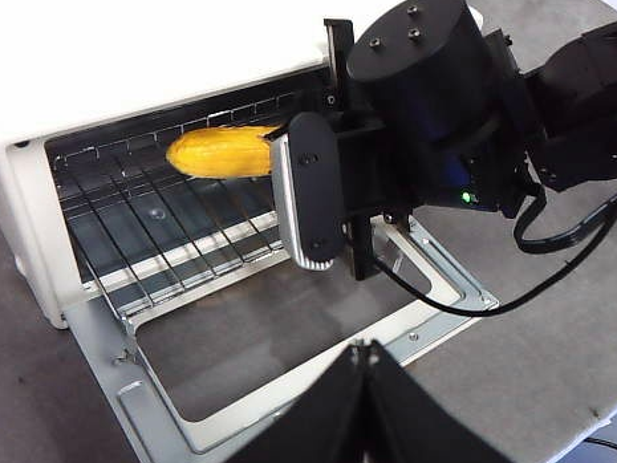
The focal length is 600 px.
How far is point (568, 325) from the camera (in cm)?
54.6
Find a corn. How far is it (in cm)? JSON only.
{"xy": [214, 151], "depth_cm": 34.4}
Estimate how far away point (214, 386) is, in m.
0.451
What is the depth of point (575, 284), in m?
0.583
